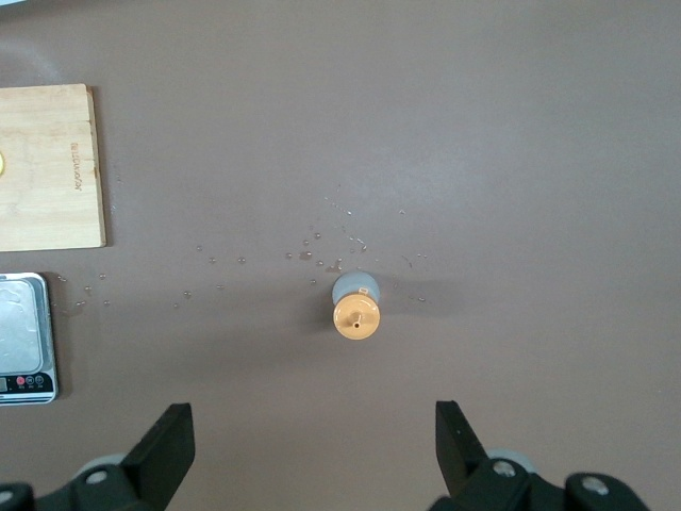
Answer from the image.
<question>the depth at the sauce bottle at column 355, row 308? [centimeters] Digits only.</question>
<answer>46.5</answer>
<question>Tell me how far into the scene point column 305, row 385 sits, measured from the camera. [centimeters] Digits only.</question>
<answer>64.3</answer>
<question>How far into the scene is point column 211, row 257, counting from the camera? [centimeters] Digits only.</question>
<answer>63.0</answer>
<question>What's the distance from my viewpoint to point column 632, row 187? [centimeters] Digits only.</question>
<answer>60.4</answer>
<question>What's the depth to point column 250, row 270? [centimeters] Digits only.</question>
<answer>63.0</answer>
<question>depth from camera for point column 514, row 158
[centimeters] Digits only.</question>
<answer>60.6</answer>
